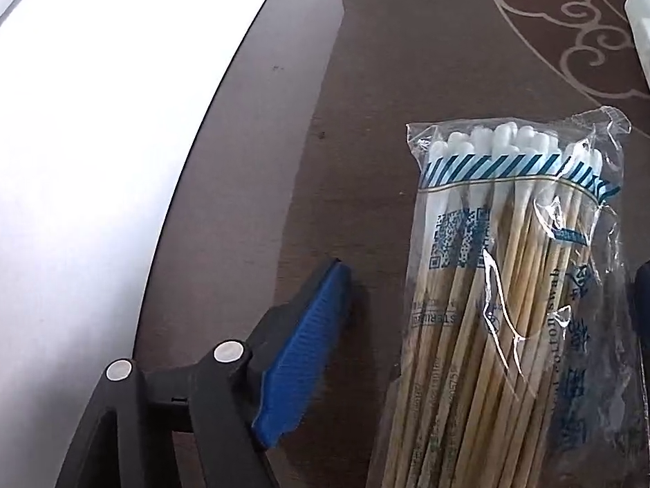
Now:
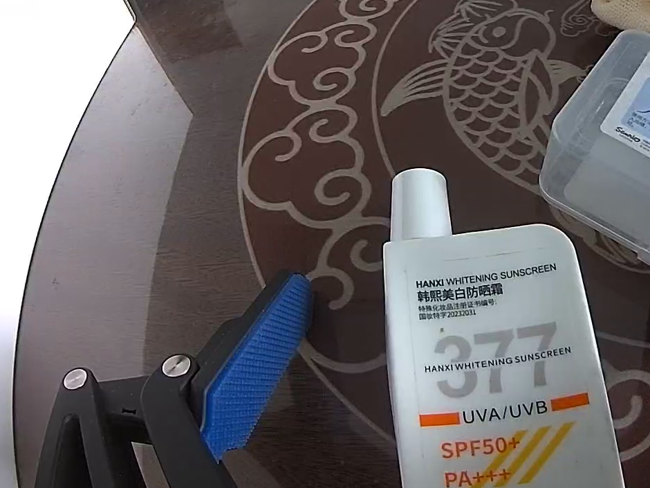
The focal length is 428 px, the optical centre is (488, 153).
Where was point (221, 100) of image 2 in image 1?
out of view
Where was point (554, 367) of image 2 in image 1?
out of view
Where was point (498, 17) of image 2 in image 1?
out of view
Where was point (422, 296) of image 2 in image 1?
out of view
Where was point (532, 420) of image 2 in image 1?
out of view
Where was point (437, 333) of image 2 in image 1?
out of view
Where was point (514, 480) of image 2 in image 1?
out of view
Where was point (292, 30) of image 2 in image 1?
out of view
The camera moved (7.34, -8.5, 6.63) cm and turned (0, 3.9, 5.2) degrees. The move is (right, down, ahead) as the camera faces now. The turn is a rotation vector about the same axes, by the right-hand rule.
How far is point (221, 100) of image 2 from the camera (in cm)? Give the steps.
In image 1: out of view, so can't triangulate
Depth by eye ≈ 15.9 cm
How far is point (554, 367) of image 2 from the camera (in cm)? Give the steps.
In image 1: out of view, so can't triangulate
Depth by eye ≈ 8.7 cm
